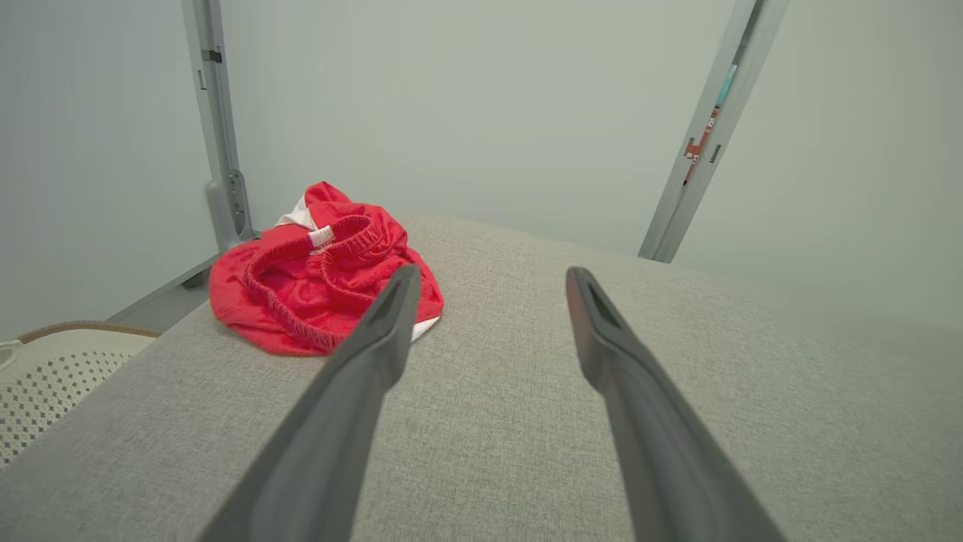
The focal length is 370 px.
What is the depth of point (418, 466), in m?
0.207
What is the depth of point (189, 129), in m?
0.689
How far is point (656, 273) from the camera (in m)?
0.452
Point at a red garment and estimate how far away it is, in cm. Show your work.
Position in the image: (296, 290)
Edges: (256, 344), (403, 229)
Size in pixels = sqrt((403 - 256)**2 + (344 - 229)**2) = 187 px
True size ~ 14.9 cm
Distance = focal length * true size / size in pixels = 370 * 14.9 / 187 = 29.5 cm
